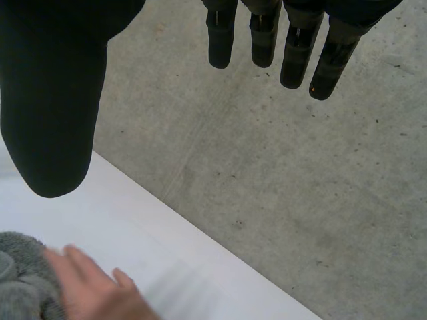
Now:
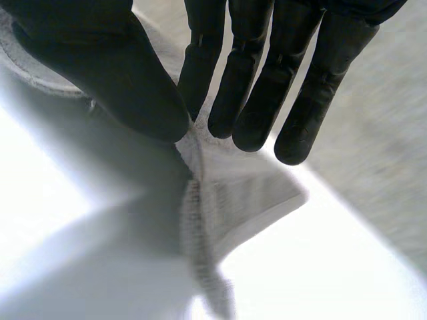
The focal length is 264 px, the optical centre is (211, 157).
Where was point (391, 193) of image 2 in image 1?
[333, 283]
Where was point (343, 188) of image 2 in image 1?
[292, 284]
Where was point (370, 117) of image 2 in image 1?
[298, 215]
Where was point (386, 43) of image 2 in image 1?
[295, 153]
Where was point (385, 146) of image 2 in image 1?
[317, 239]
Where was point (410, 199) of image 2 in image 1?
[350, 286]
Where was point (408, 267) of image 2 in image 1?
out of view
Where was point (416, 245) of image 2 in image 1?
out of view
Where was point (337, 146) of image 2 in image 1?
[277, 244]
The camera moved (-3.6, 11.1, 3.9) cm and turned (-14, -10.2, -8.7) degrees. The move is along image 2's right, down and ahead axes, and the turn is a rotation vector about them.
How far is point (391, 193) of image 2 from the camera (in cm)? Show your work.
Match in image 1: (333, 283)
Lens distortion: small
Without the rotation = (333, 283) rotated by (14, 10.2, 8.7) degrees = (364, 239)
Parallax in y = 239 − 193 = 46 px
Pixels from centre = 239 − 157 = 82 px
Depth = (focal length × move down − pixels from centre × move ahead) / parallax = (264 × 11.1 − 82 × 3.9) / 46 = (2930.4 − 319.8) / 46 = 2610.6 / 46 = 56.8 cm
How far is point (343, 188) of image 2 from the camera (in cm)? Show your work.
Match in image 1: (292, 284)
Lens distortion: small
Without the rotation = (292, 284) rotated by (14, 10.2, 8.7) degrees = (321, 231)
Parallax in y = 231 − 188 = 43 px
Pixels from centre = 231 − 157 = 74 px
Depth = (focal length × move down − pixels from centre × move ahead) / parallax = (264 × 11.1 − 74 × 3.9) / 43 = (2930.4 − 288.6) / 43 = 2641.8 / 43 = 61.4 cm
